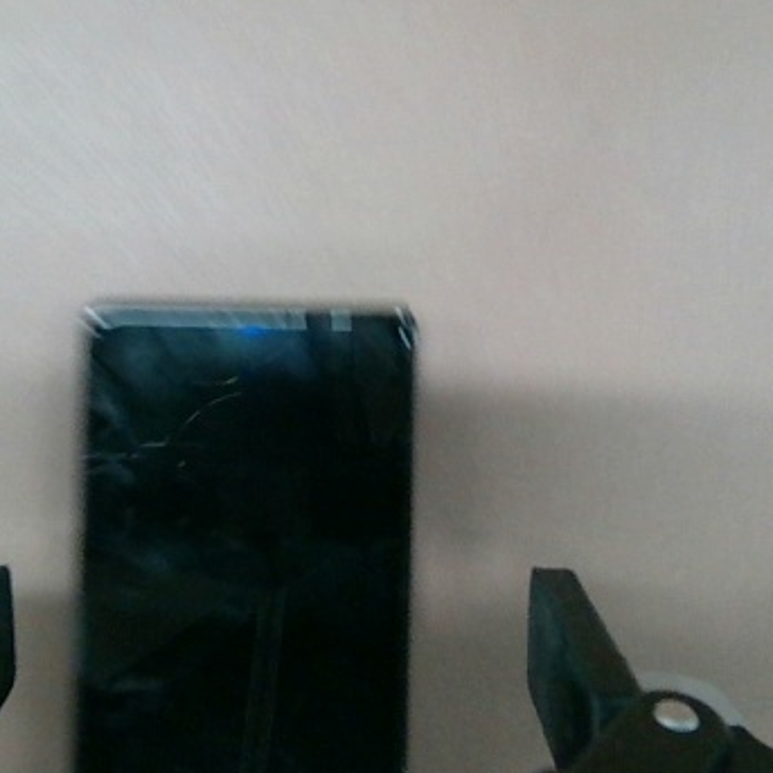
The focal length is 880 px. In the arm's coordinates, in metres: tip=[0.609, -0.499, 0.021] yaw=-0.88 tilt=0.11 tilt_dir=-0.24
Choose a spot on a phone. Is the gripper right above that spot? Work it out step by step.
Phone: pixel (249, 544)
Where the gripper would land: (272, 587)
Offset right in the picture ≈ -0.004 m
Offset up in the picture ≈ 0.012 m
Picture right, in the arm's axes = (cos(yaw), sin(yaw)) = (cos(-0.88), sin(-0.88)) = (0.637, -0.771)
Picture up, in the arm's axes = (-sin(yaw), cos(yaw)) = (0.771, 0.637)
Move = offset right × picture right + offset up × picture up = -0.004 × (0.637, -0.771) + 0.012 × (0.771, 0.637) = (0.007, 0.011) m
New position = tip + move = (0.609, -0.499) + (0.007, 0.011) = (0.616, -0.488) m
Length of the move = √(0.007² + 0.011²) = 0.013 m
Lined up (within 0.02 m)? 0.013 < 0.02, so yes
